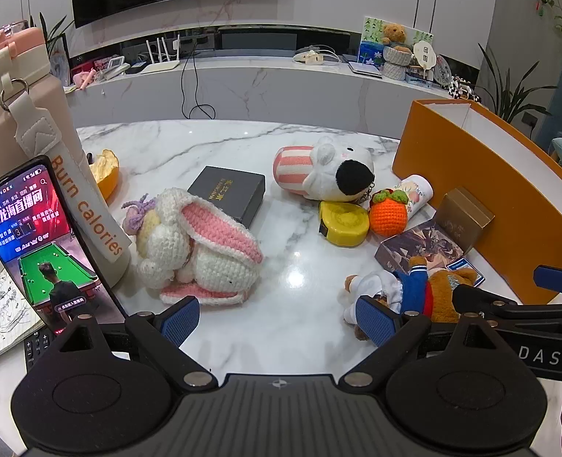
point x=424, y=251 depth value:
24.8 centimetres.
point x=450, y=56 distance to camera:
109.9 centimetres.
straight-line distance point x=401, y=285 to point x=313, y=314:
8.2 centimetres.
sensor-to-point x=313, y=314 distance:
22.9 centimetres.
